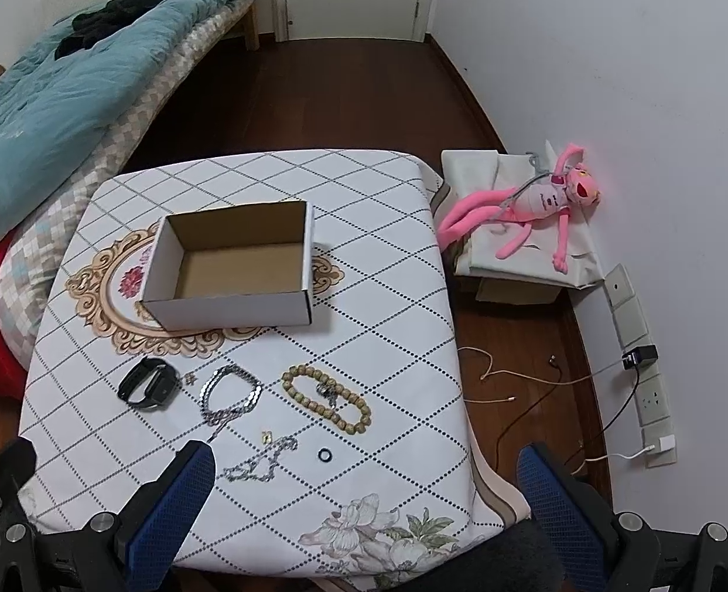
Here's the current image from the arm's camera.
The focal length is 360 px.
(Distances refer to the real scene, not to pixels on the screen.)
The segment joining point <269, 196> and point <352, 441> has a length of 33.8 centimetres.
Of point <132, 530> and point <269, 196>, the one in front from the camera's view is point <132, 530>.
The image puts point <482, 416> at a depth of 75.8 centimetres.
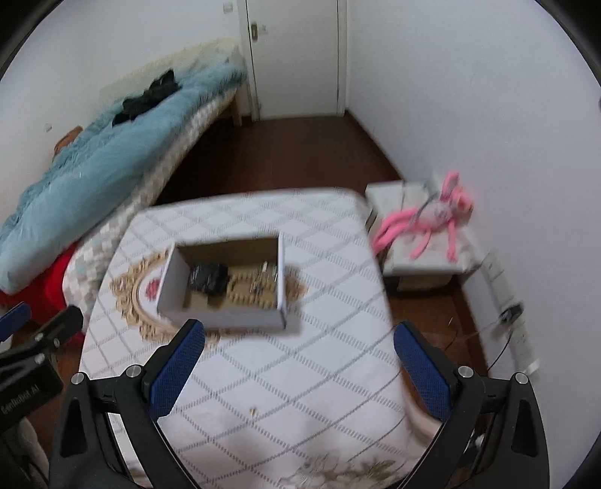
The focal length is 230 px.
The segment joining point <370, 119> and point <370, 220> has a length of 132.8 centimetres.
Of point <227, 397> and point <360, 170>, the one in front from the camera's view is point <227, 397>.
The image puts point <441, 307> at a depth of 74.7 centimetres.
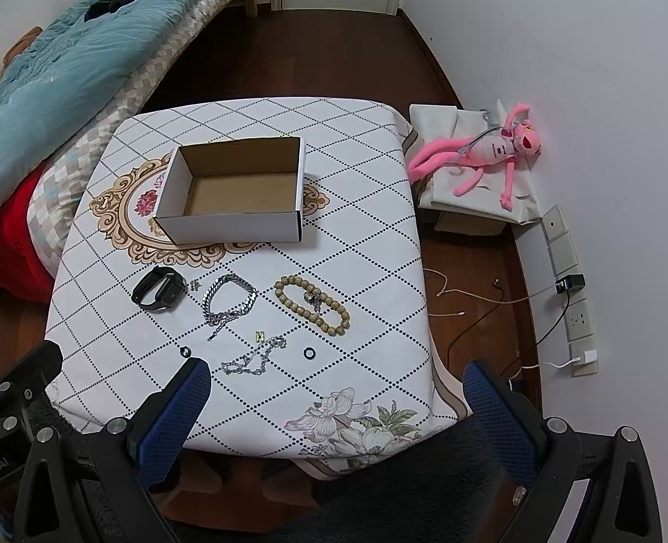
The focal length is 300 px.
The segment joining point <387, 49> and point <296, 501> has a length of 196.2 centimetres.
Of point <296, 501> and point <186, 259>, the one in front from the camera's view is point <186, 259>.
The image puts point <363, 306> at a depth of 34.7 centimetres.
